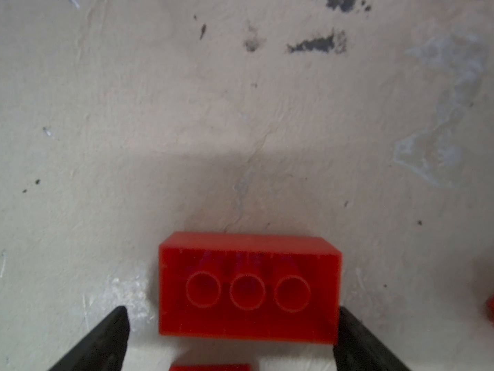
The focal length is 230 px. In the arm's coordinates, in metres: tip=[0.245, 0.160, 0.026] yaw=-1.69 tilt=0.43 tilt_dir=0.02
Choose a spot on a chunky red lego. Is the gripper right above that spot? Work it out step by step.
Chunky red lego: at (244, 286)
Where the gripper would land: (227, 327)
Error right in the image ≈ 0.007 m
Error up in the image ≈ 0.019 m
Image right, in the arm's axes = (cos(yaw), sin(yaw)) = (cos(-1.69), sin(-1.69)) = (-0.119, -0.993)
Image up, in the arm's axes = (-sin(yaw), cos(yaw)) = (0.993, -0.119)
Move = error right · image right + error up · image up = 0.007 · (-0.119, -0.993) + 0.019 · (0.993, -0.119) = (0.018, -0.009) m
Goal = tip + move = (0.245, 0.160) + (0.018, -0.009) = (0.263, 0.151) m
Distance to move = √(0.018² + (-0.009)²) = 0.02012 m
Lined up (within 0.02 m)? 0.02012 ≥ 0.02, so no
